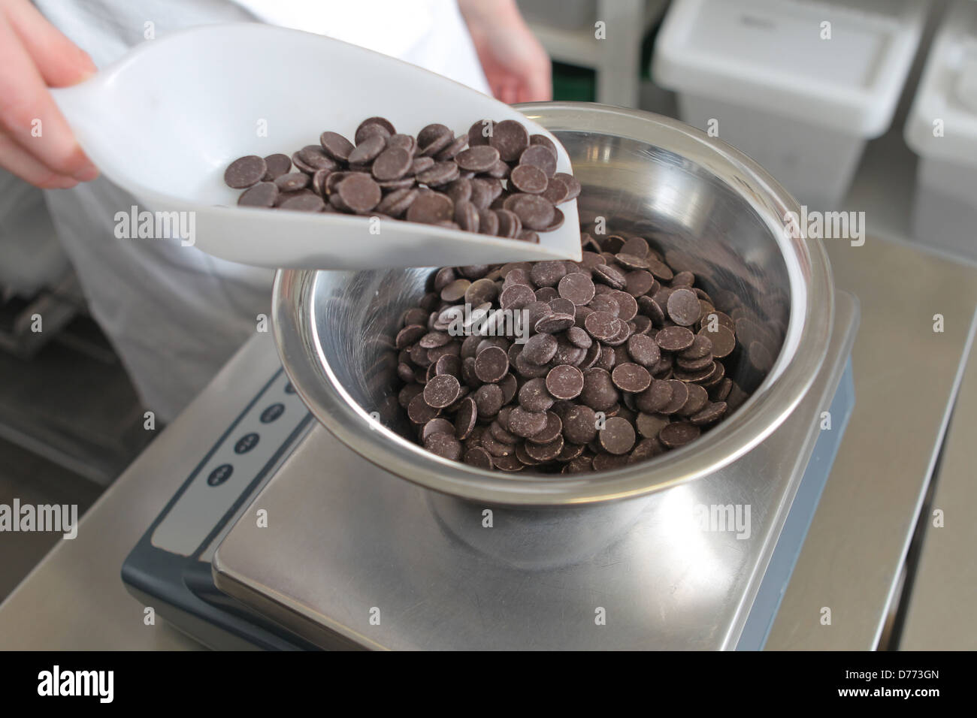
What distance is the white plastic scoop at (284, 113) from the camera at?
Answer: 53.7 centimetres
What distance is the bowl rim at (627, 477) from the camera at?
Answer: 44.0 centimetres
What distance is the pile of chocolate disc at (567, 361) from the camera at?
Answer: 51.5 centimetres
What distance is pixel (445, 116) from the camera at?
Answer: 53.7 centimetres
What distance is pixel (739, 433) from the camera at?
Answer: 44.5 centimetres
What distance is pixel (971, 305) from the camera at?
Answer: 64.4 centimetres
